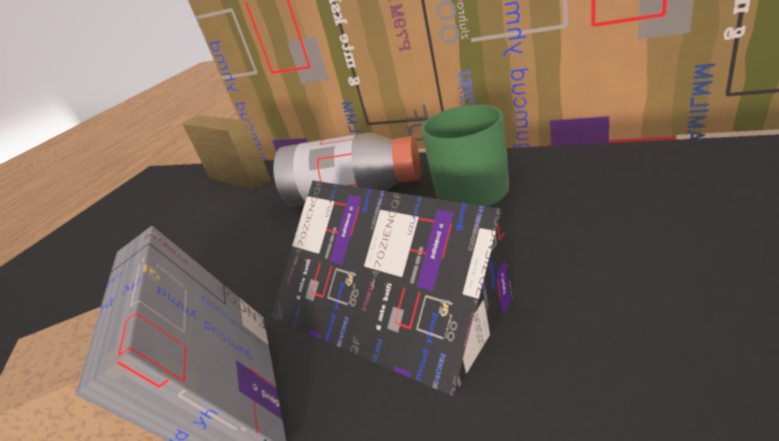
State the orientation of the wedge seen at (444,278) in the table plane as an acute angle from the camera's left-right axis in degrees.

About 35°.

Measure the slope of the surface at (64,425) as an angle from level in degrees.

About 90°.

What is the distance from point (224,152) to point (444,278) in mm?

About 256 millimetres.

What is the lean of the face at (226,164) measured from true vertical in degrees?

About 0°.

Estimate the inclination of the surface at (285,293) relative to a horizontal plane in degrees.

About 41°.

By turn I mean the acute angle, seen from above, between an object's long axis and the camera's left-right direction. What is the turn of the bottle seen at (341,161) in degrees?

About 8°.

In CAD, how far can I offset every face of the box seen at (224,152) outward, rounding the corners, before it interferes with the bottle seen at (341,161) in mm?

About 45 millimetres.

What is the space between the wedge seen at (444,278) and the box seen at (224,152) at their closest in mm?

About 137 millimetres.

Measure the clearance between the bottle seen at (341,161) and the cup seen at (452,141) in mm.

About 11 millimetres.

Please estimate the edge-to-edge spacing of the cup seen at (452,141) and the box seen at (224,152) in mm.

About 155 millimetres.

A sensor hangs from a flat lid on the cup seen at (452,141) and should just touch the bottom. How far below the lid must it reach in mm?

About 47 millimetres.

